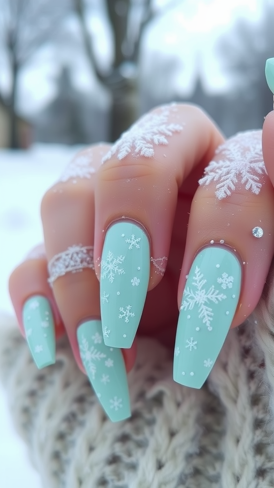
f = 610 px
Input: Tell me how wide the mint green nail @ (x=205, y=314) is. I need it in meters.
Output: 0.010 m
Input: At what distance from the camera does the mint green nail @ (x=205, y=314) appear?
[A] 0.378 m [B] 0.209 m [C] 0.683 m [D] 0.115 m
Output: D
Input: what length is the mint green nail @ (x=205, y=314)
[A] 0.010 m [B] 0.044 m [C] 0.027 m [D] 0.017 m
Output: C
